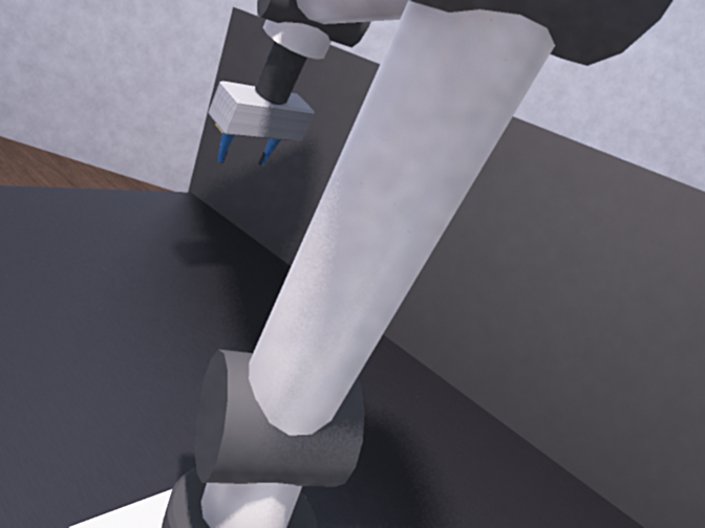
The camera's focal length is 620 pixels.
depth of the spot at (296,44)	728 mm
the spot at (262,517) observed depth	527 mm
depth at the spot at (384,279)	397 mm
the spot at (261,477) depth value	496 mm
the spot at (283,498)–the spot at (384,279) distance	244 mm
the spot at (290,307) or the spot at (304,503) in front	the spot at (290,307)
